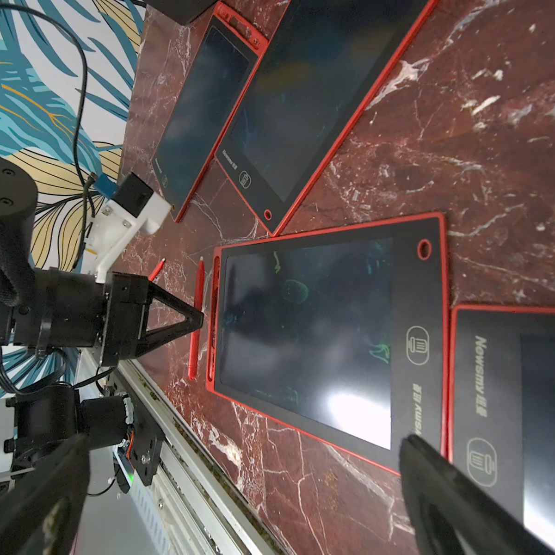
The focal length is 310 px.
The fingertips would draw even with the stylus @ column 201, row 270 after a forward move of 26.4 centimeters.
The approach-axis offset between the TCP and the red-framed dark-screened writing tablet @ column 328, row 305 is 13.4 centimeters.
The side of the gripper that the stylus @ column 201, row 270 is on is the left.
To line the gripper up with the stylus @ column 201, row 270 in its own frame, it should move 5.0 centimeters to the left and 7.2 centimeters down.
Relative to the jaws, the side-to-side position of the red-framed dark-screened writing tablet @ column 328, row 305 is 6.2 centimeters to the right.
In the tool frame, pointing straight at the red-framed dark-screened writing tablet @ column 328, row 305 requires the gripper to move down.
